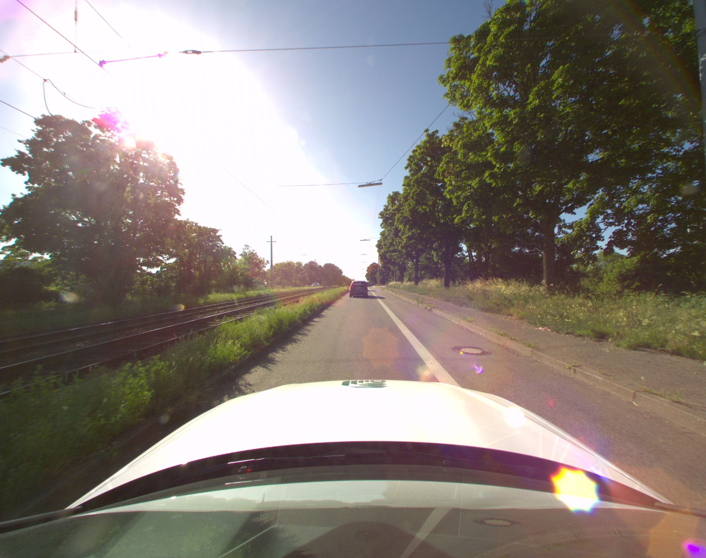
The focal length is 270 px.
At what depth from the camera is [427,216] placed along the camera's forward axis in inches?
746

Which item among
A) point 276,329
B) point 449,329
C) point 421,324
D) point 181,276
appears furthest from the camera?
point 181,276

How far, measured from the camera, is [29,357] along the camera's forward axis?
554cm

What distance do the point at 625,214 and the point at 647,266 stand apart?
9.82 ft

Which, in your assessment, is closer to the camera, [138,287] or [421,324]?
[421,324]

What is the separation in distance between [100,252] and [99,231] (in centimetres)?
174

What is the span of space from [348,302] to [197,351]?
46.0 ft

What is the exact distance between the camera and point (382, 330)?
25.8 ft

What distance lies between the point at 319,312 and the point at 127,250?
16.1 metres

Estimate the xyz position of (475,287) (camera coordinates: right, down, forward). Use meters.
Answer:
(5.99, 0.40, 12.91)

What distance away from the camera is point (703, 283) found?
1240 cm

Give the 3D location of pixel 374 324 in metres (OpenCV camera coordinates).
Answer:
(0.73, 1.50, 8.99)

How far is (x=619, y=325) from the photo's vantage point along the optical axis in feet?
18.9

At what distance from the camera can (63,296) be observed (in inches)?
893

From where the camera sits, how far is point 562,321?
22.3 feet

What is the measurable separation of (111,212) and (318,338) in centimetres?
1999

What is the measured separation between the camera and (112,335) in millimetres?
7479

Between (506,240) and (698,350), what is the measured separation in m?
17.0

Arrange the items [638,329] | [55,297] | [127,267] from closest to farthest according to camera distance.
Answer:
[638,329]
[127,267]
[55,297]

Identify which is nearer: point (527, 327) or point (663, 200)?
point (527, 327)

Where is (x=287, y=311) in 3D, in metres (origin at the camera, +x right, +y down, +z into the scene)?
(-2.04, 1.01, 8.57)

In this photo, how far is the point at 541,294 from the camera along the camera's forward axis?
998 centimetres

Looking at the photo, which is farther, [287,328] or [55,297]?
[55,297]
